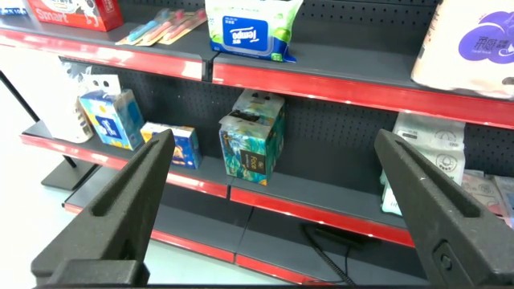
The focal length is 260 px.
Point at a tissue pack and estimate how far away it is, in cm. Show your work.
Pixel: (113, 112)
Opposite edges: (104, 93), (132, 149)
Size in the image = sqrt((132 - 104)^2 + (149 - 93)^2) = 63 px
Real size: about 18.4 cm
Depth = focal length * real size / size in the image = 260 * 18.4 / 63 = 75.9 cm
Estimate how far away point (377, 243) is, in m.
0.981
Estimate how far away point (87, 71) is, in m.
0.782
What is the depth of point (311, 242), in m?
0.973
